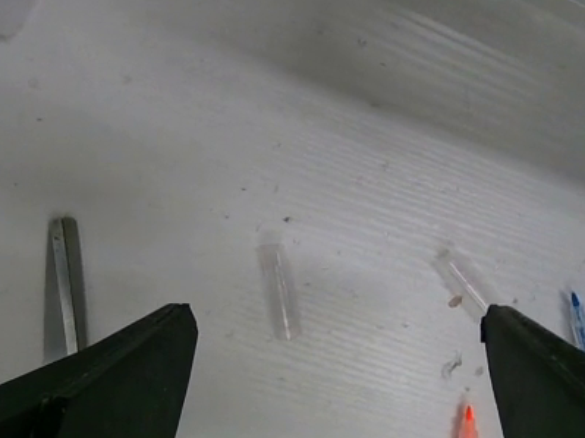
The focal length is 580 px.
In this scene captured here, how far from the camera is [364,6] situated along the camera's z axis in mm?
184

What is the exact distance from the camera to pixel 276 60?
0.610ft

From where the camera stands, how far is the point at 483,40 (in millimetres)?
188

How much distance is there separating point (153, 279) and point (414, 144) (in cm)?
10.0

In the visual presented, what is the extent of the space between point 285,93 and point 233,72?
17mm

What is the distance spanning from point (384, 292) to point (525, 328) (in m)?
0.094

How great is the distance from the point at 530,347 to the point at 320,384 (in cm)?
12.2

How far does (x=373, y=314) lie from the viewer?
20.9 cm

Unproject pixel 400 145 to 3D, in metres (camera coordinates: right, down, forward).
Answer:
(0.037, -0.025, 0.195)

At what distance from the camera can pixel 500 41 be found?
18.8 cm

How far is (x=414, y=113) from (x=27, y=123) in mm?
122

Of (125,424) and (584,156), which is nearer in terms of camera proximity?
(125,424)

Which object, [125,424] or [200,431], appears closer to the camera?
[125,424]

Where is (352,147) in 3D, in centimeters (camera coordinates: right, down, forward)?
(2.1, -2.4, 19.4)

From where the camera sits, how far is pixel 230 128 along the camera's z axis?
0.623 ft

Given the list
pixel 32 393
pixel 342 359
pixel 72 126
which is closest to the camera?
pixel 32 393

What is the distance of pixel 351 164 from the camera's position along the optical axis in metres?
0.195

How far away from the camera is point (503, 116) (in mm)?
194

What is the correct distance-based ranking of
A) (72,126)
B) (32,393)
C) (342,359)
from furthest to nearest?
(342,359) → (72,126) → (32,393)

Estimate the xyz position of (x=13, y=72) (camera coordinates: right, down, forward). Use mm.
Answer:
(-82, -43, 183)

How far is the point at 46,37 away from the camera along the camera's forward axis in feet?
0.593

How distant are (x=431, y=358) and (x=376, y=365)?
2.2 cm

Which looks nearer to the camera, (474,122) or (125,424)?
(125,424)
